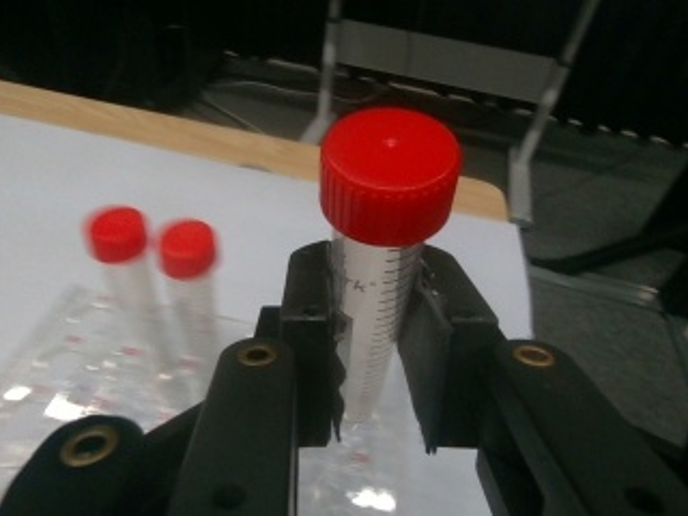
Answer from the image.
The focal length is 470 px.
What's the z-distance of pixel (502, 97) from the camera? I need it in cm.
approximately 202.2 cm
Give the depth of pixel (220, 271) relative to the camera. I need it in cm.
approximately 32.4 cm
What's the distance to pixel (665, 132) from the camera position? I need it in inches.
approximately 78.4 in
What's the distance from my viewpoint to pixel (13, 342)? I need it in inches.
approximately 10.3 in
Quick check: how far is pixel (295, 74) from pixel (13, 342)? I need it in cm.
approximately 207.6 cm
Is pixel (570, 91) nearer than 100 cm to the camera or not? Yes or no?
no
